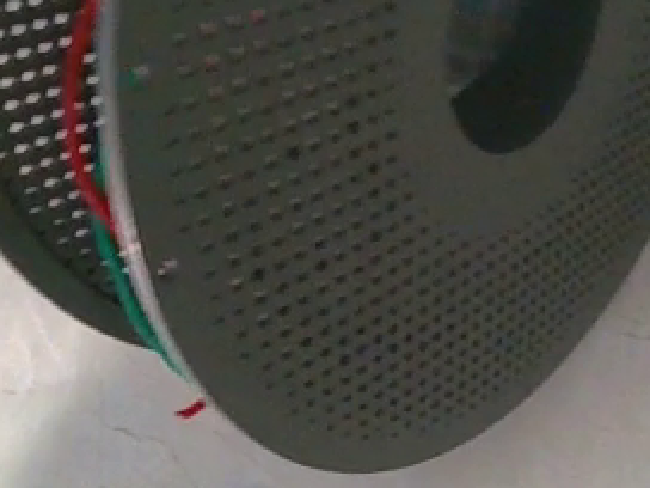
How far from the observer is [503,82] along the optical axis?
0.203 m

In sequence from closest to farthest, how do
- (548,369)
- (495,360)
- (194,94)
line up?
(194,94)
(495,360)
(548,369)

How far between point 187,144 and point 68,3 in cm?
6.2

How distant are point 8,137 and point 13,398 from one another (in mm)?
235

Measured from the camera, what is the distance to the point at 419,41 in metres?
0.162

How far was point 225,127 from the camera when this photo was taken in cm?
14.2

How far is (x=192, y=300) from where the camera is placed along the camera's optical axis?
15.0 cm

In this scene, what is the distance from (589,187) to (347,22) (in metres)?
0.088

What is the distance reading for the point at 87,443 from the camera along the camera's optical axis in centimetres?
36.2

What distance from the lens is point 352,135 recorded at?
0.523ft

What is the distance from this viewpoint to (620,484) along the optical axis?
0.247 meters

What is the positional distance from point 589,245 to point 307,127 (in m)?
0.099

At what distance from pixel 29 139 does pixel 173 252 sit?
0.061 m

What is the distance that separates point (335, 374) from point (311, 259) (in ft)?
0.090

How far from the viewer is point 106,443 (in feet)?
1.173

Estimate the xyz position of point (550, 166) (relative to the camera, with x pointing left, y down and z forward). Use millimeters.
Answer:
(-49, -17, 202)

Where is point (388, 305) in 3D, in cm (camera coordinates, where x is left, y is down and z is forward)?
(-1.3, 1.2, 18.2)

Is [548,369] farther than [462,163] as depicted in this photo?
Yes

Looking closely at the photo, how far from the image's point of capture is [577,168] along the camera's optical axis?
8.20 inches

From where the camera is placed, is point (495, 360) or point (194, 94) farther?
point (495, 360)

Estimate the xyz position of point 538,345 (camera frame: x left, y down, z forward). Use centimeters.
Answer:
(-5.2, 2.5, 22.4)

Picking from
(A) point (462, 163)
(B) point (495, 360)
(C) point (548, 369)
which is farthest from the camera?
(C) point (548, 369)
